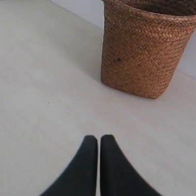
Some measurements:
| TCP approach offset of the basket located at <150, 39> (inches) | 17.2 |
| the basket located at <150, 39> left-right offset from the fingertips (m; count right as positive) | 0.106 |
